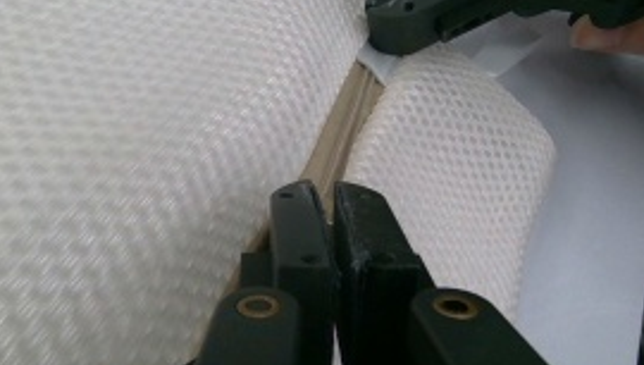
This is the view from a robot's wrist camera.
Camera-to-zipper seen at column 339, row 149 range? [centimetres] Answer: Somewhere near 15.6 cm.
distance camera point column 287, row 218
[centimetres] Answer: Maybe 9.6 cm.
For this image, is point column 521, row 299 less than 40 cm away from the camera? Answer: Yes
